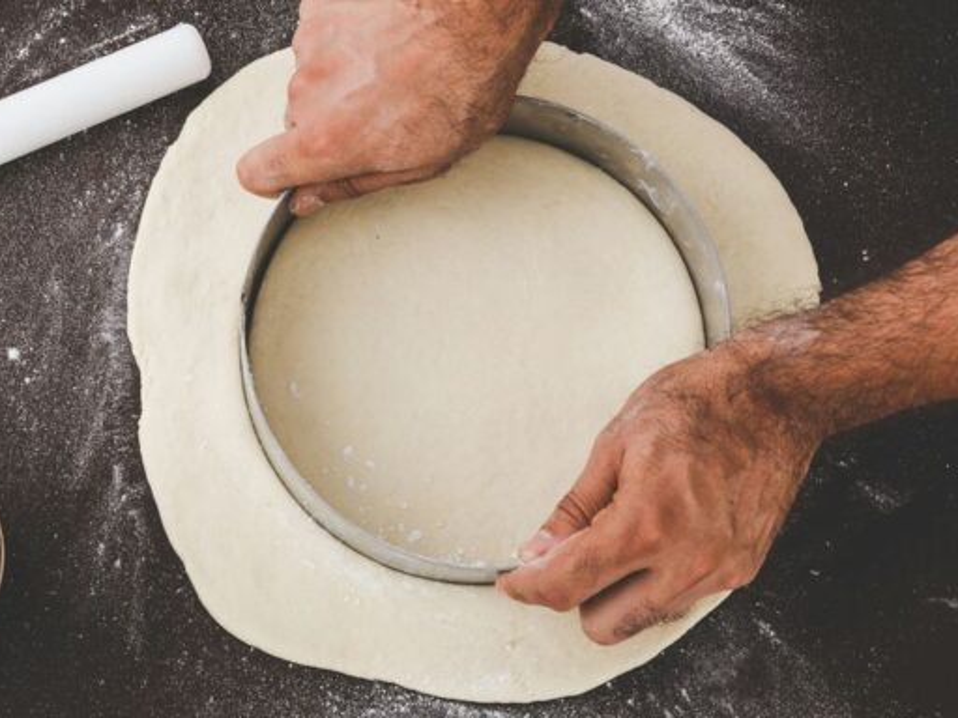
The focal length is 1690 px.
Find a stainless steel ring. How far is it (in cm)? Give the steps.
Location: (580, 146)
Endpoints: (285, 487), (659, 169)
Apparent size = √((659 - 285)² + (487 - 169)²) = 491 px
True size ≈ 23.8 cm
Distance from the camera = focal length × true size / apparent size = 1690 × 23.8 / 491 = 81.9 cm
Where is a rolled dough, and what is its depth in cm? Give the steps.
Location: (236, 477)
Endpoints: (191, 578), (696, 113)
Apparent size = √((696 - 191)² + (578 - 113)²) = 686 px
True size ≈ 34.3 cm
Distance from the camera = focal length × true size / apparent size = 1690 × 34.3 / 686 = 84.5 cm
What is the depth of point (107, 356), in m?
0.87
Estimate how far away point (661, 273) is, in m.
0.83
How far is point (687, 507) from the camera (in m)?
0.74
